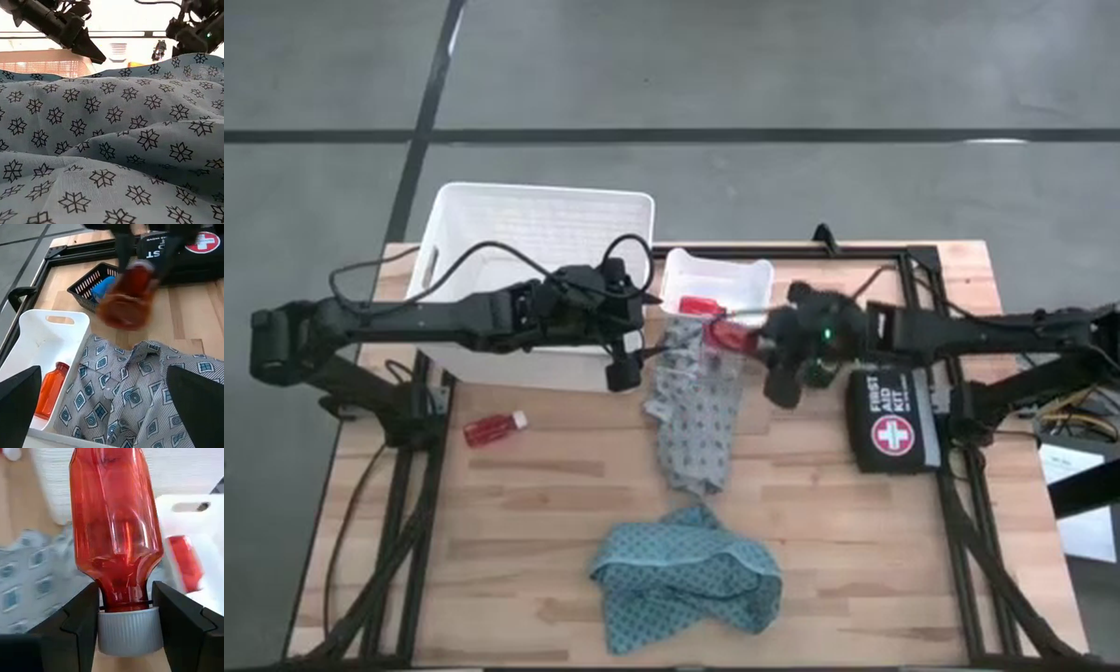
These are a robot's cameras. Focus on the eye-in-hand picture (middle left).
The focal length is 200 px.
**Question:** distance from fingertips to the blue container at (101, 286) in metres?
**Answer:** Looks like 0.327 m.

